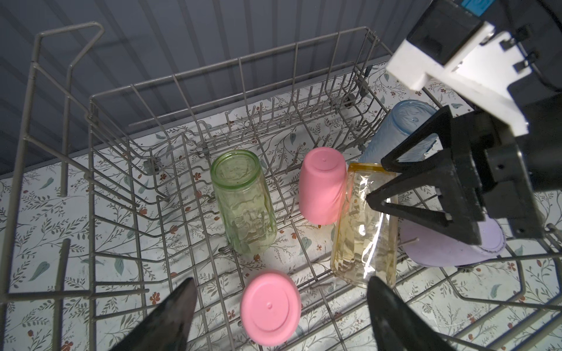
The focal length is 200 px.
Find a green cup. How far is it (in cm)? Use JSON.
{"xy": [243, 200], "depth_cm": 22.5}
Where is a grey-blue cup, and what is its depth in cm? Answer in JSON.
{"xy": [401, 131], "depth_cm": 25.9}
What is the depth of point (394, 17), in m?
0.538
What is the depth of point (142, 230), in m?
0.372
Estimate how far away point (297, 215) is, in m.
0.386
